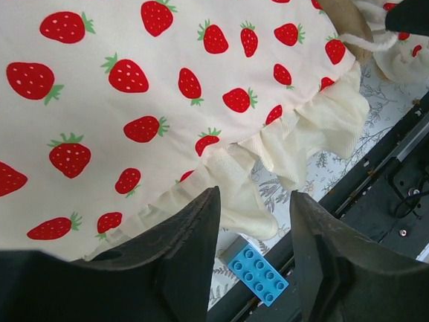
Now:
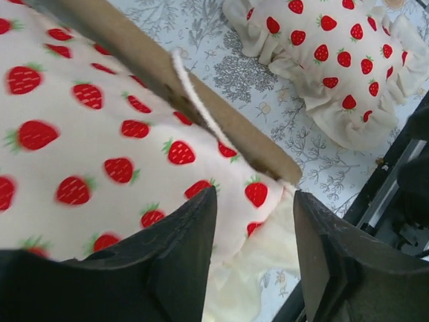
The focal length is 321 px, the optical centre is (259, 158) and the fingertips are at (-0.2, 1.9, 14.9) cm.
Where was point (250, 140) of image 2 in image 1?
[338, 2]
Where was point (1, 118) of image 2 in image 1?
out of view
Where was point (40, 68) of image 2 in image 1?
out of view
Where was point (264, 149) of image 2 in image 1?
[348, 13]
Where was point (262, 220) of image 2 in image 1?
[335, 78]
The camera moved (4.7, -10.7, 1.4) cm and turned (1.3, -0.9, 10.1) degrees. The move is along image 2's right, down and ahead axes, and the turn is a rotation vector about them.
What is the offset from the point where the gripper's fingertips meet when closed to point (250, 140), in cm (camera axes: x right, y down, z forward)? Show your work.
Same point in image 1: (338, 2)
Lens distortion: small
With the camera's turn undone = (338, 2) rotated by (-1.3, 0.9, -10.1) degrees = (315, -1)
Disparity in y = -1 - 140 = -141 px
Pixels from centre = -1 - 158 = -159 px
Depth = (focal length · move down - pixels from centre · move ahead) / disparity = (321 · (-10.7) - (-159) · 1.4) / (-141) = (-3434.7 - (-222.6)) / (-141) = -3212.1 / (-141) = 22.8 cm
Right of the camera = (x - centre x) · depth / focal length = (250 - 259) · 22.8 / 321 = -0.6 cm
Down from the camera = (y - centre y) · depth / focal length = (140 - 158) · 22.8 / 321 = -1.3 cm
From the fingertips = (right, down, depth) - fingertips = (-0.6, -1.3, 22.8) - (-0.2, 1.9, 14.9) = (-0.4, -3.2, 7.9) cm
Is that point where the fingertips would close? no
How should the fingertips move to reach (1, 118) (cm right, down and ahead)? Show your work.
Same point in image 1: out of view, so can't triangulate
Estimated depth ≈ 15.5 cm
Right of the camera ≈ -12.6 cm
Down from the camera ≈ -2.0 cm
From the fingertips = (right, down, depth) - fingertips = (-12.6, -2.0, 15.5) - (-0.2, 1.9, 14.9) = (-12.4, -3.9, 0.6) cm
Is that point where the fingertips would close? no
